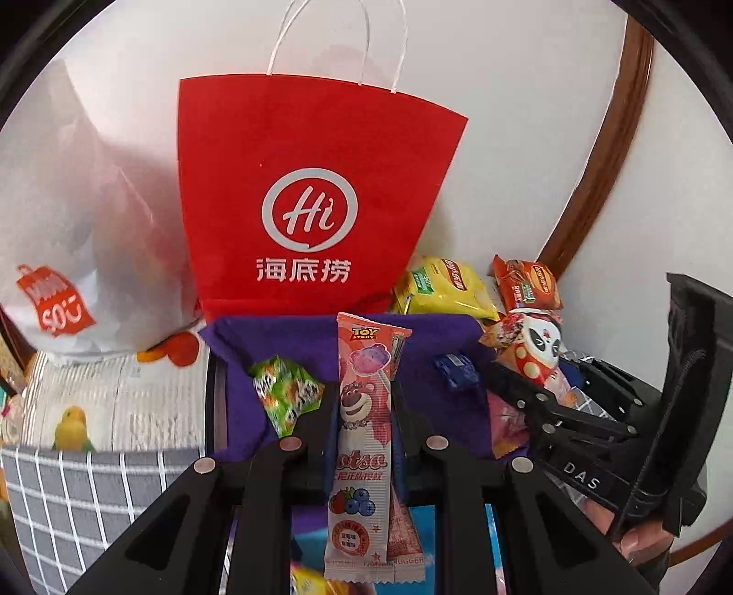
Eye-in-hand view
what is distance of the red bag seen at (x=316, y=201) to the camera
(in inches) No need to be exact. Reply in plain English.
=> The depth of the red bag seen at (x=316, y=201) is 9 in.
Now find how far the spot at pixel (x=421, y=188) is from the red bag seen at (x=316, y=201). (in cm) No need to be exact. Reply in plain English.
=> Straight-line distance, the red bag seen at (x=316, y=201) to the spot at pixel (x=421, y=188): 9 cm.
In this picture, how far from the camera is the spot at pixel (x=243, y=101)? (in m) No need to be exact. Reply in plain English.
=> The spot at pixel (x=243, y=101) has a depth from the camera of 0.14 m.
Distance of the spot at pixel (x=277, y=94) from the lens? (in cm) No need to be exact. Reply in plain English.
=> The depth of the spot at pixel (x=277, y=94) is 14 cm.
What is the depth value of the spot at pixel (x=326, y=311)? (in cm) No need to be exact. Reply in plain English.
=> The distance from the camera to the spot at pixel (x=326, y=311) is 32 cm.
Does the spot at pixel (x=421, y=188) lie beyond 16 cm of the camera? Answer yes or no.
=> Yes.
